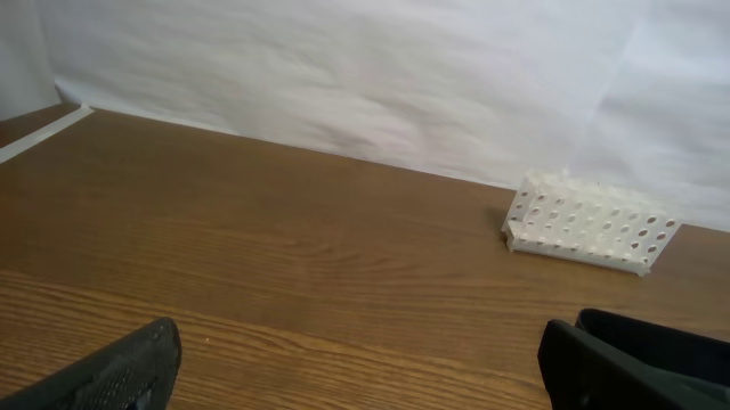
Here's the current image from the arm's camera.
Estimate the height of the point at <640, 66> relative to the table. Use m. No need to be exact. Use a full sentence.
Measured up from the table, the point at <640, 66> is at 0.23 m.
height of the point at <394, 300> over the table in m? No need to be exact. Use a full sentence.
Relative to the table, the height of the point at <394, 300> is 0.00 m.
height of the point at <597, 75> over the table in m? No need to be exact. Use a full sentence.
Relative to the table, the height of the point at <597, 75> is 0.20 m.
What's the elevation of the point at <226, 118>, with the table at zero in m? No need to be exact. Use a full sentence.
Relative to the table, the height of the point at <226, 118> is 0.03 m.
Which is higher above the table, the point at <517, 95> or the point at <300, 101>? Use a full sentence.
Of the point at <517, 95> and the point at <300, 101>, the point at <517, 95> is higher.
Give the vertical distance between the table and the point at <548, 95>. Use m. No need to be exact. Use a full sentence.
The point at <548, 95> is 0.16 m above the table.
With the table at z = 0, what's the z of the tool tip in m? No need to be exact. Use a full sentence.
To bring its tips level with the table, the hand must descend 0.18 m.
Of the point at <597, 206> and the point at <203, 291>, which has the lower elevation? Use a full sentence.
The one that's lower is the point at <203, 291>.
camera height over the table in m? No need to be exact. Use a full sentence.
The lens's height over the table is 0.26 m.
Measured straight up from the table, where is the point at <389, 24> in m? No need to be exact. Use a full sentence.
Measured up from the table, the point at <389, 24> is at 0.22 m.
